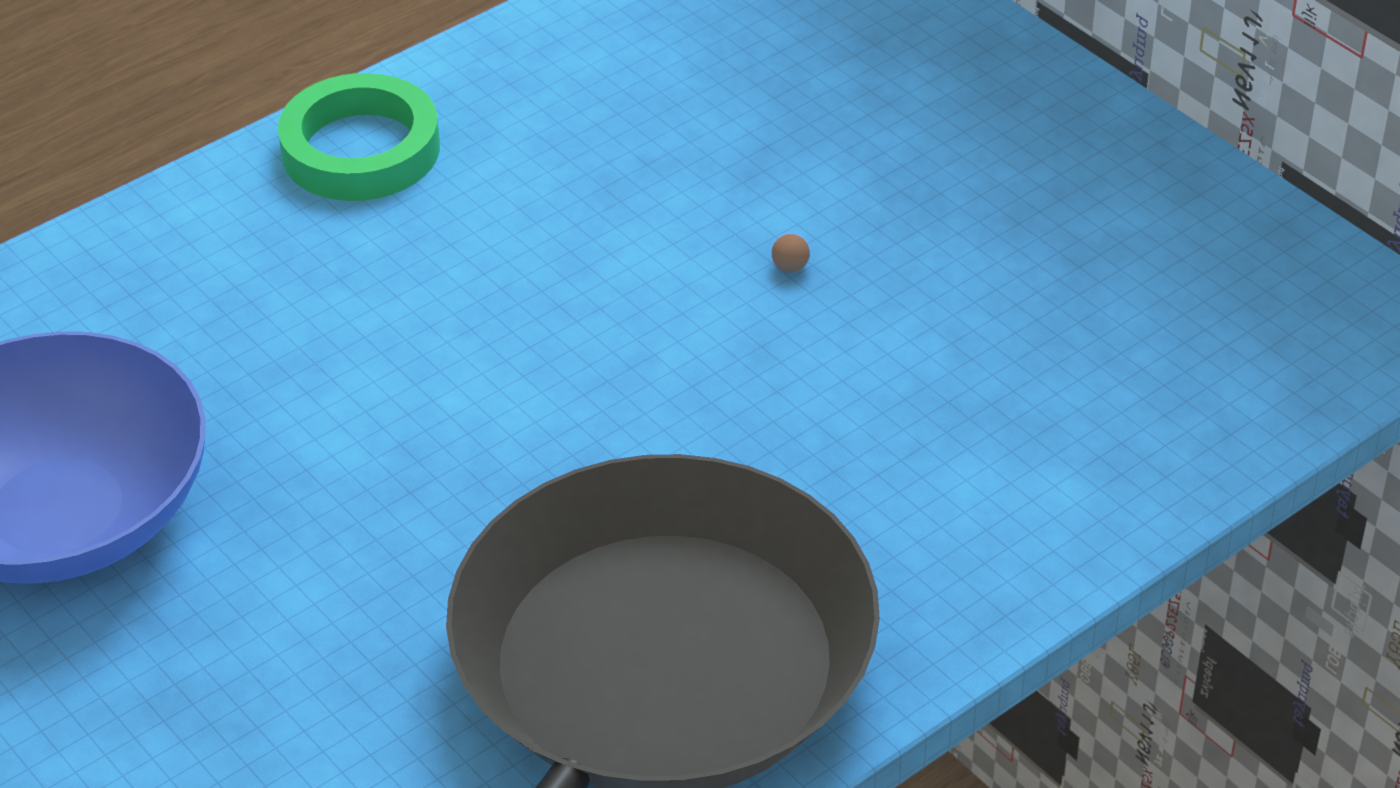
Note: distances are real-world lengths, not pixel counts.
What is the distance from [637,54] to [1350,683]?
2.302 feet

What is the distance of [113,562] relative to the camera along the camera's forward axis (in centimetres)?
161.6

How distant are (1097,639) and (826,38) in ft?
1.853

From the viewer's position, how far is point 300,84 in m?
3.385

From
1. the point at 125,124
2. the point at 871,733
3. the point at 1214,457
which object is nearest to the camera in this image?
the point at 871,733

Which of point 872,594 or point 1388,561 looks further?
point 1388,561

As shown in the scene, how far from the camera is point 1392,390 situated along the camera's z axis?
1.738 m

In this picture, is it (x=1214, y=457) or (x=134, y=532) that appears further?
(x=1214, y=457)

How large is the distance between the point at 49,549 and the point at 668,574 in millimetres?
365

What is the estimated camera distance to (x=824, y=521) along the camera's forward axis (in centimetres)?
161.0

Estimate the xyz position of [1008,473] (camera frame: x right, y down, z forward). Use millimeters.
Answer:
(185, 48, 1692)

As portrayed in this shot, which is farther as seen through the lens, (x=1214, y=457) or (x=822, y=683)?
(x=1214, y=457)

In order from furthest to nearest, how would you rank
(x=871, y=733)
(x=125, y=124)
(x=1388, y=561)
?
1. (x=125, y=124)
2. (x=1388, y=561)
3. (x=871, y=733)

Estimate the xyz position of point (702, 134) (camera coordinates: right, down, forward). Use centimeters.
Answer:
(0.2, -17.8, 192.7)

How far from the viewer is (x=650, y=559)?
1641 millimetres

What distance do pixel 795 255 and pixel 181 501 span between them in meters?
0.431

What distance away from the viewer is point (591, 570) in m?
1.635

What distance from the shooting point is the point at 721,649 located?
5.219ft

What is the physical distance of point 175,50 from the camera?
3437 millimetres

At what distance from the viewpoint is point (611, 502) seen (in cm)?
164.5

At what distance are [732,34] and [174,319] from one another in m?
0.464

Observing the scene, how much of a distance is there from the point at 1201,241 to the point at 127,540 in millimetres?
720

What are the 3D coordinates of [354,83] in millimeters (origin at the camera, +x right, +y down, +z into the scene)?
(-237, -213, 1934)
